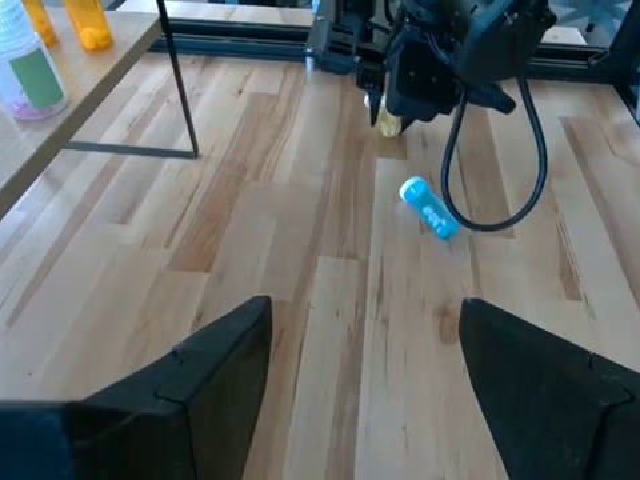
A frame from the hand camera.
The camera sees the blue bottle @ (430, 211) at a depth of 399 millimeters.
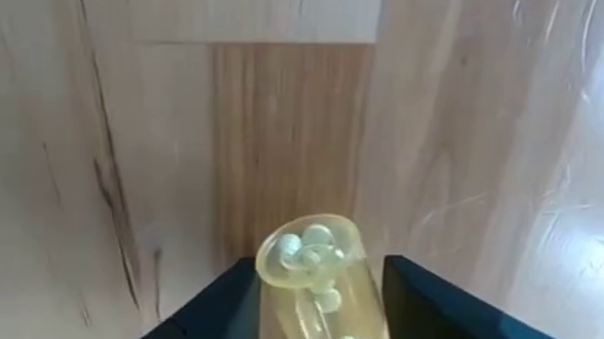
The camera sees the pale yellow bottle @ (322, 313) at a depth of 104 millimeters.
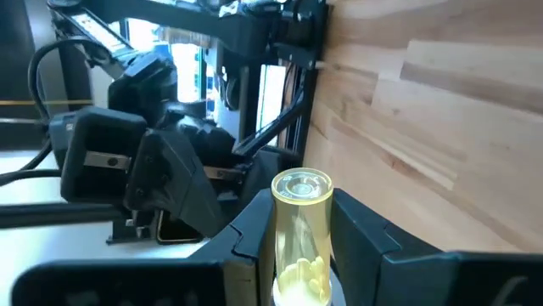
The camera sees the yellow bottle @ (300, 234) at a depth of 95 millimeters.
